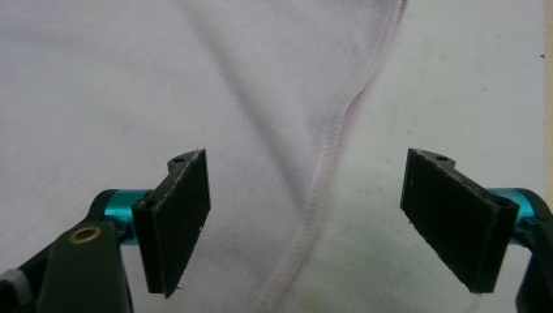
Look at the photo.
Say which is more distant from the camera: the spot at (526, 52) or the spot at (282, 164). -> the spot at (526, 52)
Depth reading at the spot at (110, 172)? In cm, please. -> approximately 14.4 centimeters
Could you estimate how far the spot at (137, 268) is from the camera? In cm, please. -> approximately 10.8 centimeters
